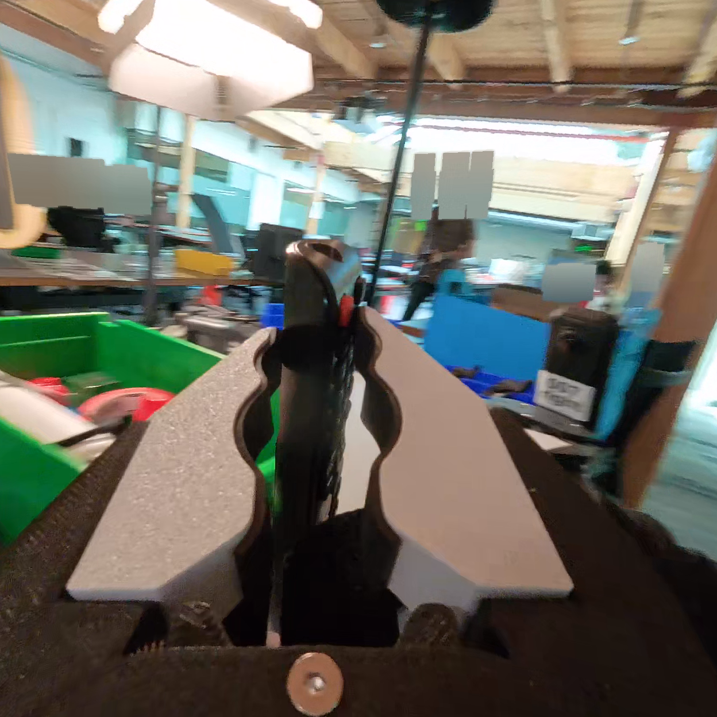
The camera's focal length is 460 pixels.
The spot at (157, 242) lies at roughly 84.2 centimetres from the camera.
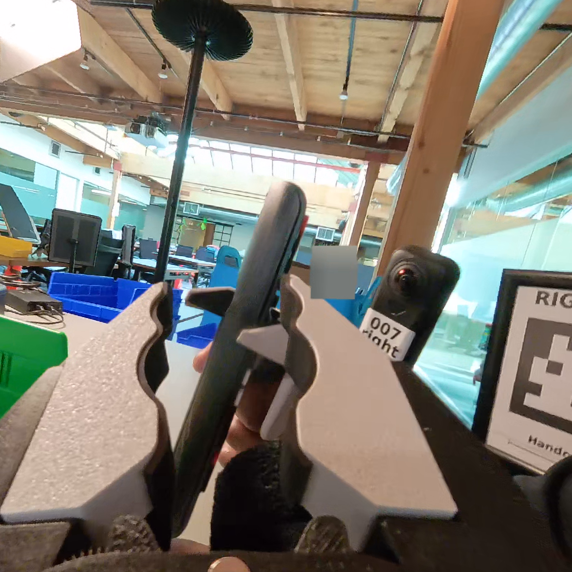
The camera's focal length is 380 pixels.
The spot at (524, 153) lies at roughly 423.2 centimetres from the camera.
